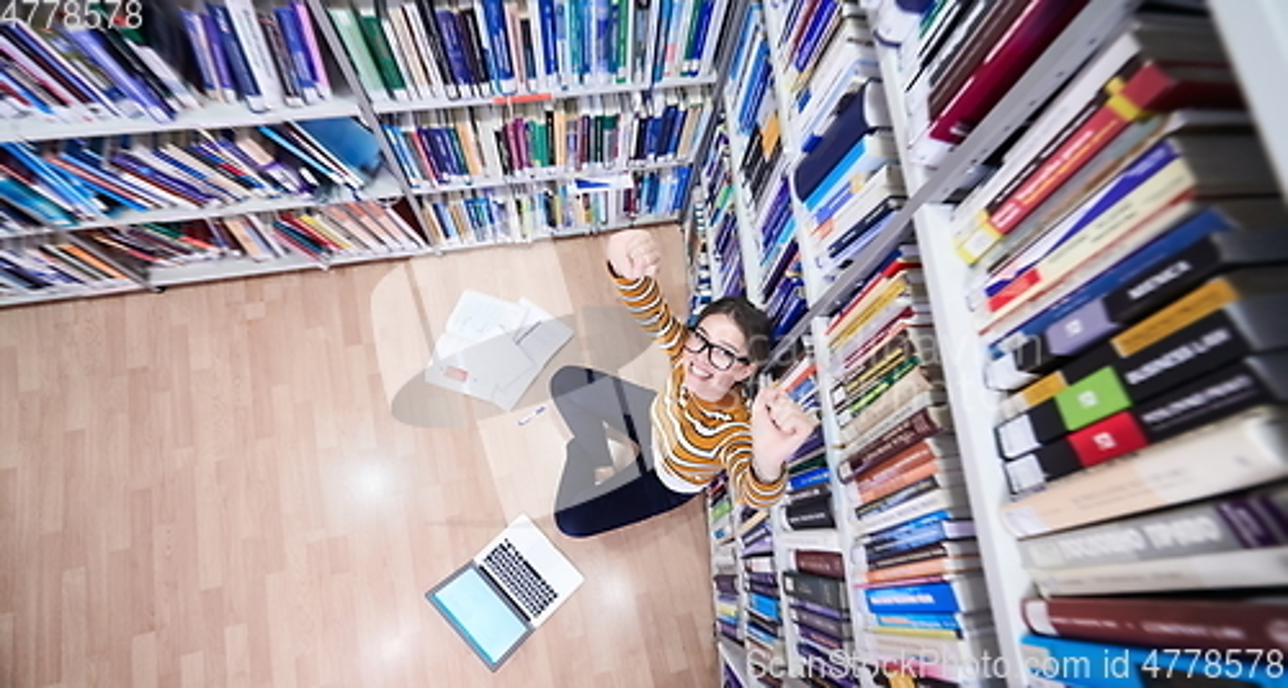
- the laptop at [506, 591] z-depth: 168.6 cm
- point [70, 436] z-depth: 176.3 cm
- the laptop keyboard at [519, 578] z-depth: 169.5 cm
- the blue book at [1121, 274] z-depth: 64.7 cm
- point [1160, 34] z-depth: 61.1 cm
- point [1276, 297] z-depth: 57.9 cm
